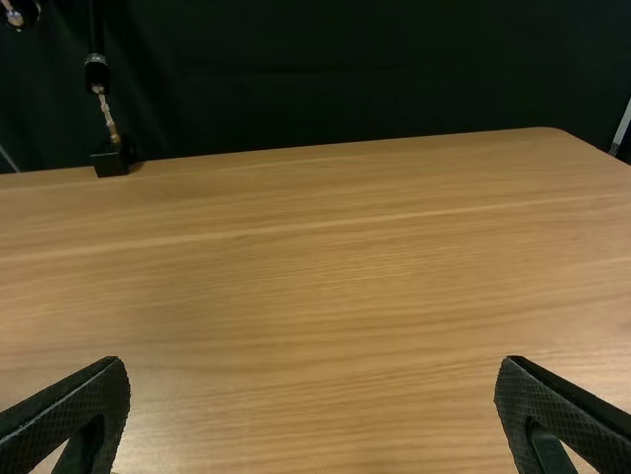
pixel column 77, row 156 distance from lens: 27.2 inches
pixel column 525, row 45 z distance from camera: 25.7 inches
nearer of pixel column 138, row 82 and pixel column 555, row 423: pixel column 555, row 423
